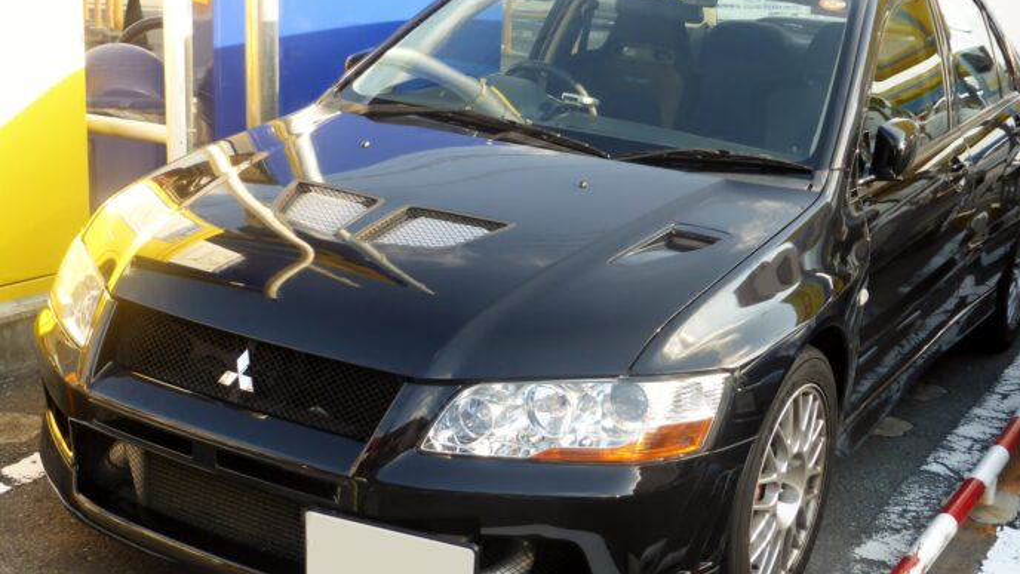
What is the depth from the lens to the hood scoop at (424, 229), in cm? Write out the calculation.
Edges: (360, 238), (506, 225)
Actual size across the line of sight ≈ 30.2 cm
Apparent size = √((506 − 360)² + (238 − 225)²) = 147 px
Focal length ≈ 1310 px
Depth = focal length × actual size ÷ apparent size = 1310 × 30.2 ÷ 147 = 269.1 cm
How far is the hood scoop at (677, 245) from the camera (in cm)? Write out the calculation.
Edges: (617, 256), (723, 237)
Actual size across the line of sight ≈ 21.3 cm
Apparent size = √((723 − 617)² + (256 − 237)²) = 108 px
Depth = focal length × actual size ÷ apparent size = 1310 × 21.3 ÷ 108 = 258.4 cm
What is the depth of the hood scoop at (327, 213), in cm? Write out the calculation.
Edges: (279, 210), (376, 200)
Actual size across the line of sight ≈ 21.1 cm
Apparent size = √((376 − 279)² + (210 − 200)²) = 98 px
Depth = focal length × actual size ÷ apparent size = 1310 × 21.1 ÷ 98 = 282.1 cm
